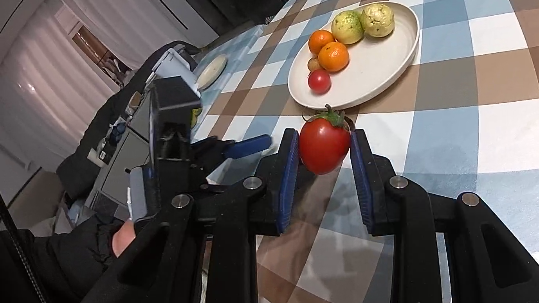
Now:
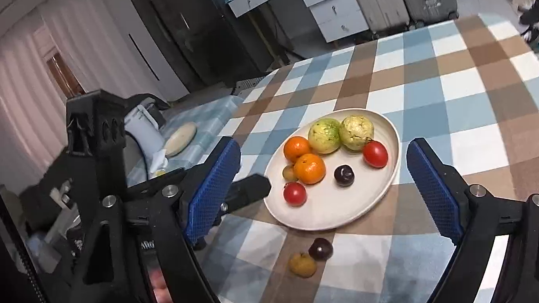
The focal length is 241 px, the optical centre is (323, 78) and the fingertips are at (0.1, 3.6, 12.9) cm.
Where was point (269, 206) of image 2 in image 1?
[294, 95]
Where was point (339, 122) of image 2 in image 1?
[360, 12]
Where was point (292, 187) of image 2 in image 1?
[316, 73]
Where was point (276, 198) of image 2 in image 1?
[301, 89]
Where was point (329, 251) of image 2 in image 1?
[352, 130]
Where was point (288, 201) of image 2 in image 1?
[313, 89]
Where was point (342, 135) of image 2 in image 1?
[363, 22]
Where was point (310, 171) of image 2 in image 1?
[334, 55]
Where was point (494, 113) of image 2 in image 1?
[511, 4]
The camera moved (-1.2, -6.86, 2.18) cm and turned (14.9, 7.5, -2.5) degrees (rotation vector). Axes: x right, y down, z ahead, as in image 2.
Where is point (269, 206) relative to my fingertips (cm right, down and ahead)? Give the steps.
Match in image 1: (294, 95)
Lens distortion: too large to triangulate
Estimated depth ≈ 28.8 cm
Right of the camera ≈ -7.4 cm
Down from the camera ≈ 17.4 cm
From the fingertips = (right, down, depth) - fingertips = (-7.4, 17.4, 28.8) - (0.1, 3.6, 12.9) = (-7.5, 13.8, 15.9) cm
Between the fingers? no
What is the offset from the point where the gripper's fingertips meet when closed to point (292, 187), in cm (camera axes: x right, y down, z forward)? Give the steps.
Match in image 1: (316, 73)
Lens distortion: too large to triangulate
Estimated depth ≈ 29.5 cm
Right of the camera ≈ -4.2 cm
Down from the camera ≈ 14.4 cm
From the fingertips = (right, down, depth) - fingertips = (-4.2, 14.4, 29.5) - (0.1, 3.6, 12.9) = (-4.3, 10.8, 16.6) cm
Between the fingers? no
